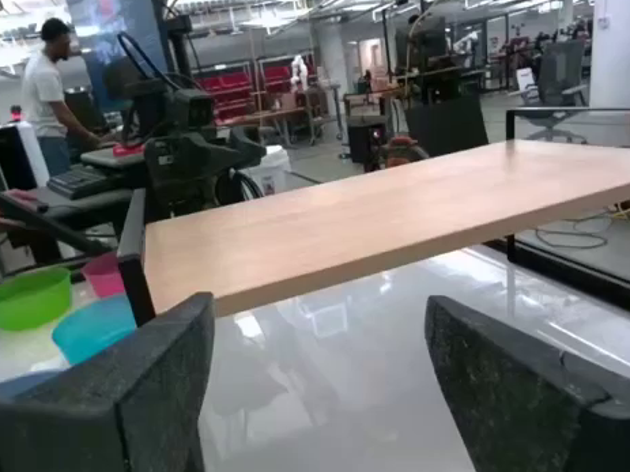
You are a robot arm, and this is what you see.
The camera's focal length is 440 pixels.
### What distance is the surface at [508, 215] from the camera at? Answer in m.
approx. 0.29 m

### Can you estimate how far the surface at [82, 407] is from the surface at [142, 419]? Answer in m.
approx. 0.01 m

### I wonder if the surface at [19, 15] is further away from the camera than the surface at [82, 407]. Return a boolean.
true

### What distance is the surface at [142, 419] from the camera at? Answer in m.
approx. 0.06 m

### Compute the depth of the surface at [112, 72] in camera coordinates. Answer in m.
approx. 1.43 m

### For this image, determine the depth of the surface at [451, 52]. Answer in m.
approx. 3.95 m

